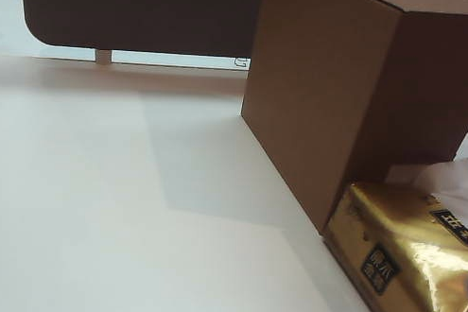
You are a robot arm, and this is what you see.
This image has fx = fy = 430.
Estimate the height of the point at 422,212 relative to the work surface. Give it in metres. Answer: roughly 0.064 metres
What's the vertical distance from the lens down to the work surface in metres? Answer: roughly 0.212 metres
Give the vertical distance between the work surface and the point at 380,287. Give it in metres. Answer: roughly 0.023 metres
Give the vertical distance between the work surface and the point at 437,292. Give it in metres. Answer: roughly 0.051 metres
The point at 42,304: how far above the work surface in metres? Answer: roughly 0.000 metres
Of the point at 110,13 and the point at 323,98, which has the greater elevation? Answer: the point at 323,98
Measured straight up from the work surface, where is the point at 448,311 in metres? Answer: roughly 0.049 metres
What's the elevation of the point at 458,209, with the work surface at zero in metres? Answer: roughly 0.065 metres
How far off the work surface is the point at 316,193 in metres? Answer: roughly 0.026 metres
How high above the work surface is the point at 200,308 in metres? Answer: roughly 0.000 metres
